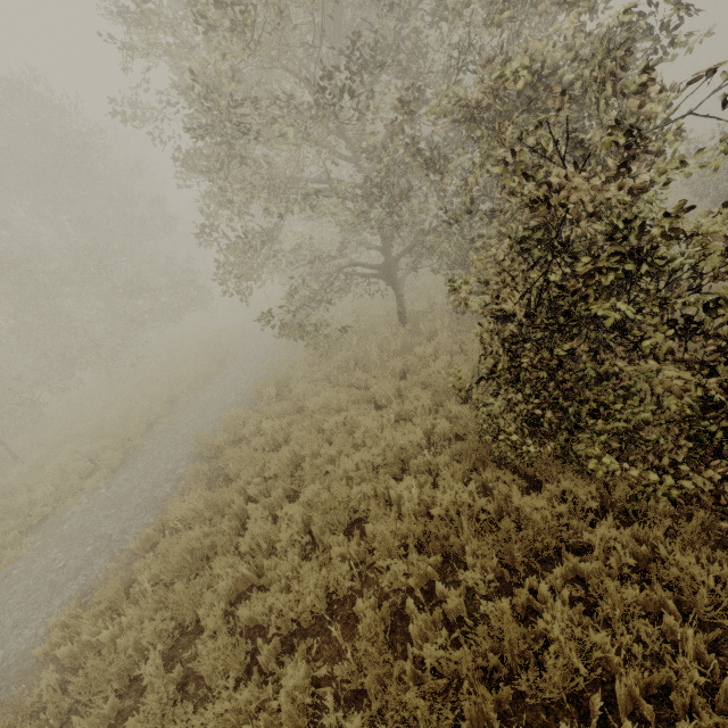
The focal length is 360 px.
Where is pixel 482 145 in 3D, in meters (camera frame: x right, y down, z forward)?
(1.64, -3.03, 5.03)

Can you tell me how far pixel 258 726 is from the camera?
327cm

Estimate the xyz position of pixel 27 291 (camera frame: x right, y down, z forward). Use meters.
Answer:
(-14.08, -3.02, 15.24)

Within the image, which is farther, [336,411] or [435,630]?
[336,411]

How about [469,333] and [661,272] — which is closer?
[661,272]

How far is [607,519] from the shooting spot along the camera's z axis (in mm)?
4008

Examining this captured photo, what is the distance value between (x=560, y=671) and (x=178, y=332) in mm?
28312

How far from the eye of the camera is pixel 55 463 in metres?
9.80

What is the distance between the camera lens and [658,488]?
281cm

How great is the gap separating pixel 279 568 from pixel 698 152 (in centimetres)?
550

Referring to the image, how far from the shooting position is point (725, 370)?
9.17 feet

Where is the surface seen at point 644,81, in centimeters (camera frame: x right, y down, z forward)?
(238, -240, 310)

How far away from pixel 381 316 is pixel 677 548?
11.9 meters

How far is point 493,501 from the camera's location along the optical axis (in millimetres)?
5051

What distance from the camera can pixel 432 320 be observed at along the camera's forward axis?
450 inches

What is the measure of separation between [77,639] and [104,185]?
21682 millimetres

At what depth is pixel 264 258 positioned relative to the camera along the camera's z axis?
1035cm

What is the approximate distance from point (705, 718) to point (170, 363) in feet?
60.9

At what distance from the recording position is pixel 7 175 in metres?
14.9

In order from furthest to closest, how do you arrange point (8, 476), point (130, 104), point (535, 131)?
point (8, 476) > point (130, 104) > point (535, 131)

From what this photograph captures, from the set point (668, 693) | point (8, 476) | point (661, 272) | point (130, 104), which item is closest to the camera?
point (661, 272)

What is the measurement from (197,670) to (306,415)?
16.9ft

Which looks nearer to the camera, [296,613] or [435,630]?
[435,630]
